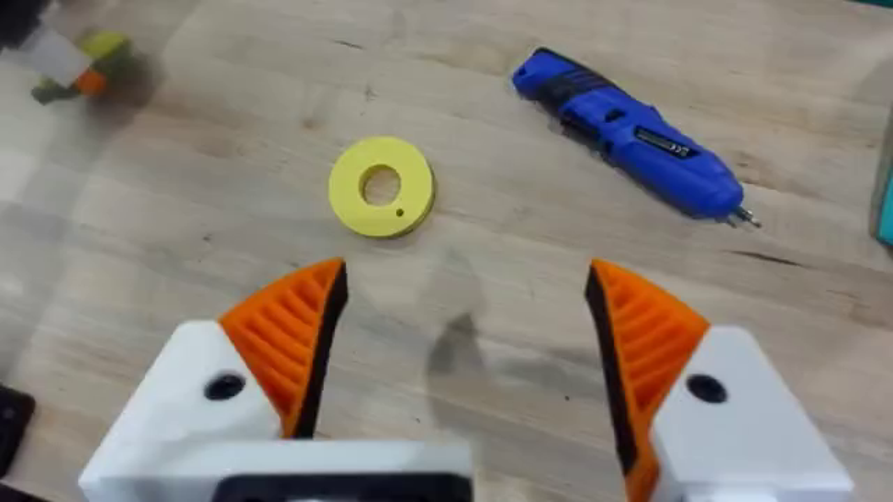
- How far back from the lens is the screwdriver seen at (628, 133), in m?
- about 0.399 m
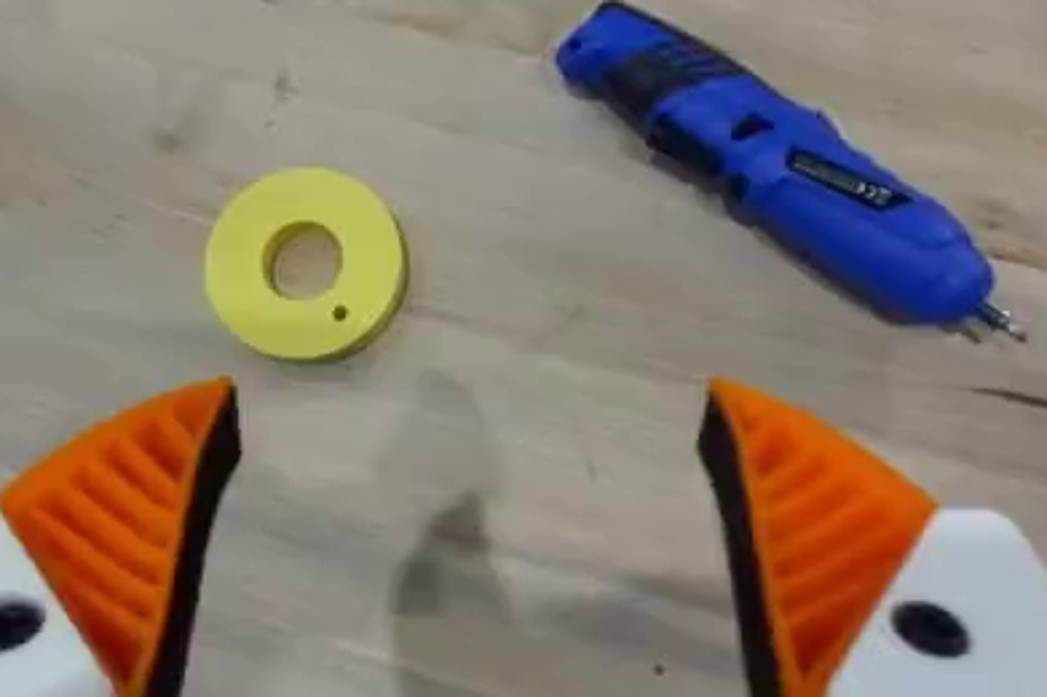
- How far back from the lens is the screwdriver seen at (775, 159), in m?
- about 0.404 m
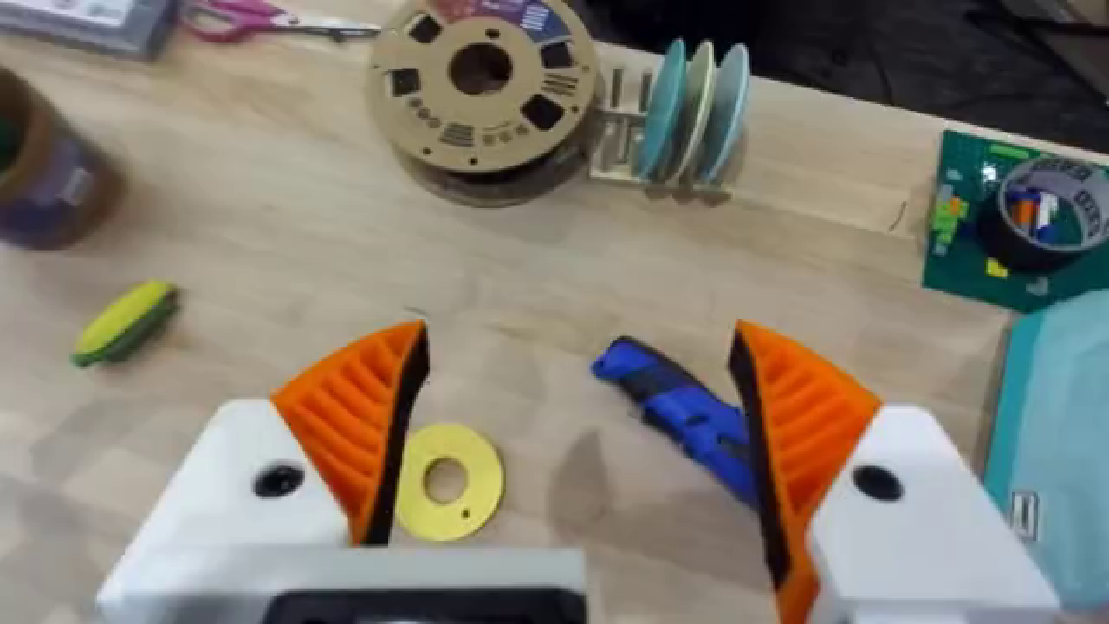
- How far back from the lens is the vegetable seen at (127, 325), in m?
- about 0.524 m
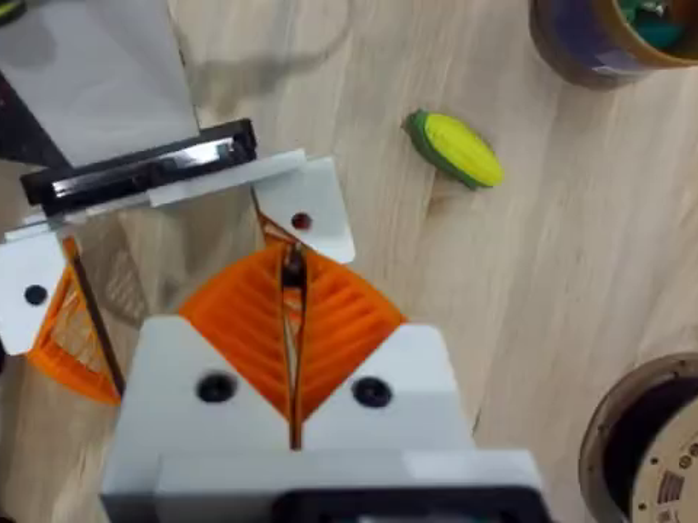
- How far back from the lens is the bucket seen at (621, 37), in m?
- about 0.361 m
